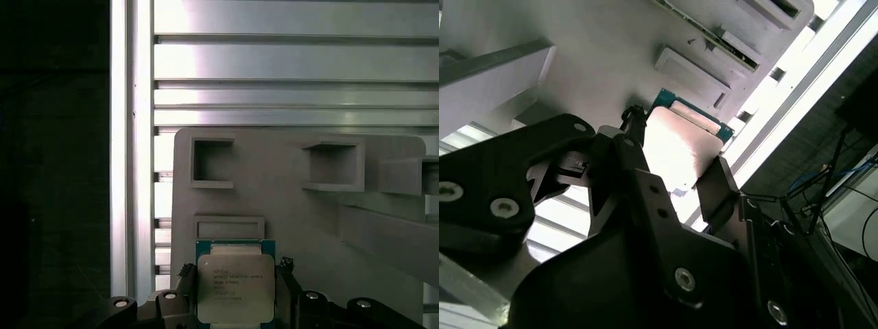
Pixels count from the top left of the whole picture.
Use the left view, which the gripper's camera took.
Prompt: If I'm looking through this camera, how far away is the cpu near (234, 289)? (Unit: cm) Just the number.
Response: 15.1

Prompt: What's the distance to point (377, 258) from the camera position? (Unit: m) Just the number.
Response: 0.233

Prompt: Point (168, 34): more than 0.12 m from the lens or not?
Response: Yes

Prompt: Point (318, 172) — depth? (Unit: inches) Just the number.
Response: 9.1

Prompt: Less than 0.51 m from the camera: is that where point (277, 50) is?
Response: Yes

